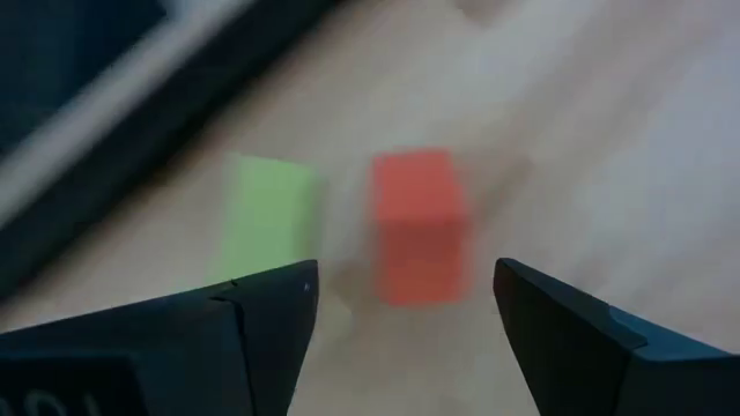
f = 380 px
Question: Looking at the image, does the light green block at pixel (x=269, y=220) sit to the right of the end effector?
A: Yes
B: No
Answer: B

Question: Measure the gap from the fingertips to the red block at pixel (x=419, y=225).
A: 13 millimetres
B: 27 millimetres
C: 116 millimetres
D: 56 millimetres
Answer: B

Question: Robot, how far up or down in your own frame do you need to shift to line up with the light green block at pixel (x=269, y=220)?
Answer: up 4 millimetres

